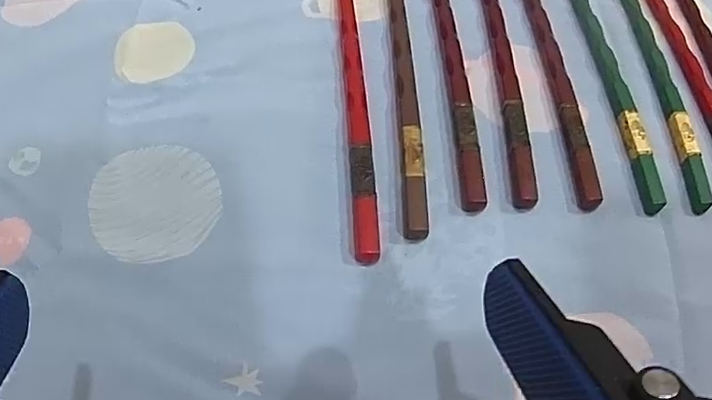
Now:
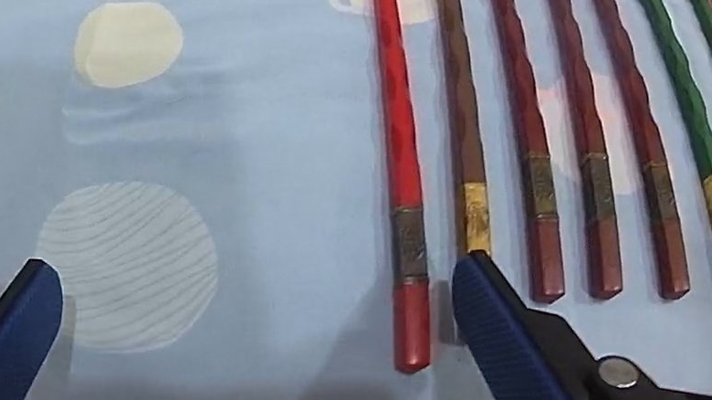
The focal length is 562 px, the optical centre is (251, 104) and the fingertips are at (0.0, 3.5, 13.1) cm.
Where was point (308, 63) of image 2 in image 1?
[289, 56]
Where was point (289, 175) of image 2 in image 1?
[274, 132]
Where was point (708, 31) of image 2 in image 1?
[627, 4]
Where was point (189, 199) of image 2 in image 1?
[201, 154]
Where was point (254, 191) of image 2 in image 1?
[248, 145]
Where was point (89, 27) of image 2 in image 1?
[124, 42]
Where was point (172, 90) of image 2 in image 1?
[186, 83]
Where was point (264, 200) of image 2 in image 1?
[255, 150]
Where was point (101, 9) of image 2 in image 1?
[132, 29]
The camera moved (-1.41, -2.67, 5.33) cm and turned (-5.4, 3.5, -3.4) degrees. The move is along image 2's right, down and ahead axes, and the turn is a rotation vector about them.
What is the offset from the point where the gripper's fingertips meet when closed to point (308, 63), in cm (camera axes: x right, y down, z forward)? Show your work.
Match in image 1: (289, 56)
Lens distortion: small
With the camera's turn undone = (289, 56) rotated by (5.4, -3.5, 3.4) degrees = (259, 4)
Disparity in y = 4 - 63 = -59 px
Pixels from centre = 4 - 104 = -100 px
Depth = (focal length * move down - pixels from centre * move ahead) / disparity = (562 * (-2.67) - (-100) * 5.33) / (-59) = (-1500.54 - (-533)) / (-59) = -967.54 / (-59) = 16.4 cm
Right of the camera = (x - centre x) * depth / focal length = (308 - 251) * 16.4 / 562 = 1.7 cm
Down from the camera = (y - centre y) * depth / focal length = (63 - 104) * 16.4 / 562 = -1.2 cm
Offset = (right, down, depth) - fingertips = (1.7, -1.2, 16.4) - (0.0, 3.5, 13.1) = (1.7, -4.7, 3.3) cm
Between the fingers? no
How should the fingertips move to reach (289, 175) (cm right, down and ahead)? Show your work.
Match in image 1: (274, 132)
Lens distortion: small
With the camera's turn undone = (274, 132) rotated by (5.4, -3.5, 3.4) degrees = (240, 79)
Disparity in y = 79 - 175 = -96 px
Pixels from centre = 79 - 104 = -25 px
Depth = (focal length * move down - pixels from centre * move ahead) / disparity = (562 * (-2.67) - (-25) * 5.33) / (-96) = (-1500.54 - (-133.25)) / (-96) = -1367.29 / (-96) = 14.2 cm
Right of the camera = (x - centre x) * depth / focal length = (289 - 251) * 14.2 / 562 = 1.0 cm
Down from the camera = (y - centre y) * depth / focal length = (175 - 104) * 14.2 / 562 = 1.8 cm
Offset = (right, down, depth) - fingertips = (1.0, 1.8, 14.2) - (0.0, 3.5, 13.1) = (1.0, -1.7, 1.1) cm
Between the fingers? no
